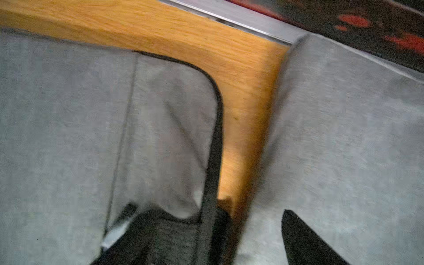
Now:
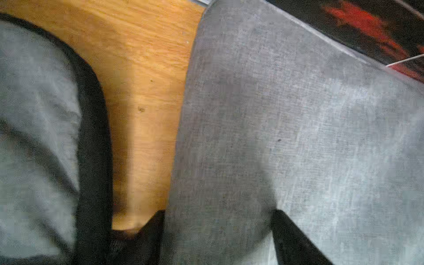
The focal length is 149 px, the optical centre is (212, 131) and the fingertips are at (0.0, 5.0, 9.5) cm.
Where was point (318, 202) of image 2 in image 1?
[381, 200]
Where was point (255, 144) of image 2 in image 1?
[328, 146]
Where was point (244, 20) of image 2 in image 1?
[320, 58]
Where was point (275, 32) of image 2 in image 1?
[344, 64]
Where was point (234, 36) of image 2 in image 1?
[313, 69]
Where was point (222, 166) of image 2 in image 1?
[302, 159]
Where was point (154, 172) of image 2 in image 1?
[240, 163]
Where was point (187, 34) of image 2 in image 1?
[269, 65]
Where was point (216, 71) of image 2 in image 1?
[300, 93]
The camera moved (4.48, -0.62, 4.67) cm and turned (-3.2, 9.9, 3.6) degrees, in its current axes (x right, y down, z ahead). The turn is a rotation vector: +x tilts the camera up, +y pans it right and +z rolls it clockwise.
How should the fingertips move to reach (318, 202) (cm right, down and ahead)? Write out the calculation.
Same point in image 1: (381, 200)
Lens distortion: small
Without the rotation = (381, 200) rotated by (3.2, -9.9, -3.6) degrees = (332, 172)
Parallax in y = 172 - 202 = -30 px
Pixels from centre = 172 - 131 = 41 px
Depth = (focal length * move down - pixels from centre * move ahead) / parallax = (149 * (-0.62) - 41 * 4.67) / (-30) = (-92.38 - 191.47) / (-30) = -283.85 / (-30) = 9.5 cm
Right of the camera: about 6.7 cm
Down from the camera: about 4.2 cm
Offset = (right, down, depth) - fingertips = (6.7, 4.2, 9.5) - (0.0, 5.0, 9.5) = (6.7, -0.8, 0.0) cm
Between the fingers? no
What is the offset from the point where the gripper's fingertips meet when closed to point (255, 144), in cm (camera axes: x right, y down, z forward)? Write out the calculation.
Same point in image 1: (328, 146)
Lens distortion: small
Without the rotation = (328, 146) rotated by (3.2, -9.9, -3.6) degrees = (291, 131)
Parallax in x = 291 - 255 = 36 px
Pixels from centre = 291 - 212 = 79 px
Depth = (focal length * move right - pixels from centre * move ahead) / parallax = (149 * 4.48 - 79 * 4.67) / 36 = (667.52 - 368.93) / 36 = 298.59 / 36 = 8.3 cm
Right of the camera = (x - centre x) * depth / focal length = (255 - 212) * 8.3 / 149 = 2.4 cm
Down from the camera = (y - centre y) * depth / focal length = (144 - 131) * 8.3 / 149 = 0.7 cm
Offset = (right, down, depth) - fingertips = (2.4, 0.7, 8.3) - (0.0, 5.0, 9.5) = (2.4, -4.3, -1.2) cm
Between the fingers? no
